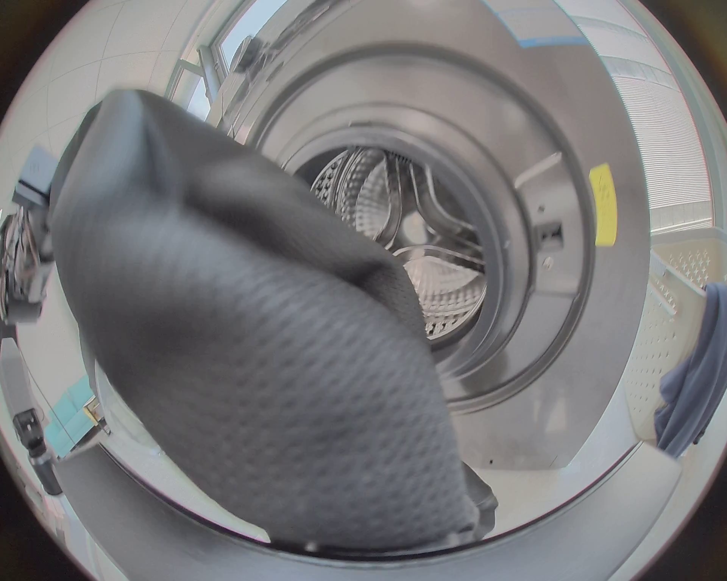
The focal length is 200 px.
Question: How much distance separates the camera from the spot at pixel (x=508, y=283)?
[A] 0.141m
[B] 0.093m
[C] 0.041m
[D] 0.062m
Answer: A

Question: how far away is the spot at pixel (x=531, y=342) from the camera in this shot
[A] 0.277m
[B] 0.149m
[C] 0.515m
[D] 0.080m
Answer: B

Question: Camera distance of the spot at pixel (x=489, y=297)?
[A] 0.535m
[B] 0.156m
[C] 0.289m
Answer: B

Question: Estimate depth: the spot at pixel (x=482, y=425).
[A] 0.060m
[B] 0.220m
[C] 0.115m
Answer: B

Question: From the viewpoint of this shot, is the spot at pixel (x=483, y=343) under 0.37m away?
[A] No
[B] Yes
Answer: B

